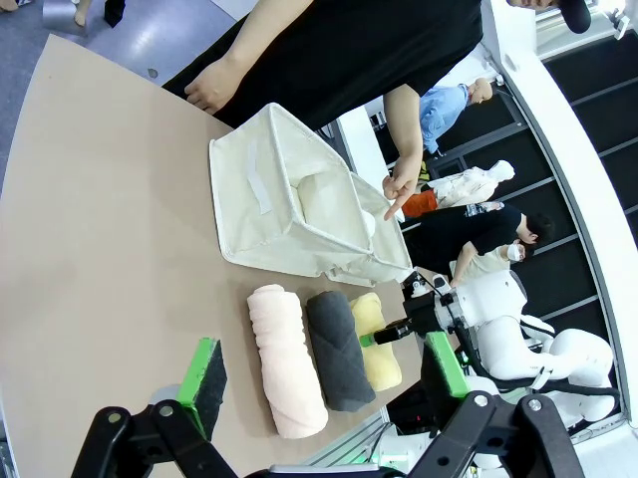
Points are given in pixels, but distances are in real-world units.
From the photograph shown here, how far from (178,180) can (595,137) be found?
174.90 inches

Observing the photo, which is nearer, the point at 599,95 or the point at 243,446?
the point at 243,446

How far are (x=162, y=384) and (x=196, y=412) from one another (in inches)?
11.50

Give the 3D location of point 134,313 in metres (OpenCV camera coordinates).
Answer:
(-0.196, 0.073, 0.347)

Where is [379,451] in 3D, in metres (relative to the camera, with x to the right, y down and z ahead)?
(0.182, 0.616, 0.945)

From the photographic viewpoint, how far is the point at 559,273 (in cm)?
339.7

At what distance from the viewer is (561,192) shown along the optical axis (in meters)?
3.398

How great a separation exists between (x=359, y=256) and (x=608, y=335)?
398.7 centimetres

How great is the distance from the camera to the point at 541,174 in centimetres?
352.2

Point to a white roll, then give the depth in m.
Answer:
(324, 197), 0.744 m

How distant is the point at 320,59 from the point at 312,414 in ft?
2.052

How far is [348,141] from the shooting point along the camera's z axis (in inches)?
53.70

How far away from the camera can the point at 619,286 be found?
2865 mm

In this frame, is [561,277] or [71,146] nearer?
[71,146]

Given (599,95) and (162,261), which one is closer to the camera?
(162,261)

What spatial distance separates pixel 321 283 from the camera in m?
0.735

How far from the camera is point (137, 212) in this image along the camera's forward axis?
39.6 centimetres

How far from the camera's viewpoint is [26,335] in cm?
23.2
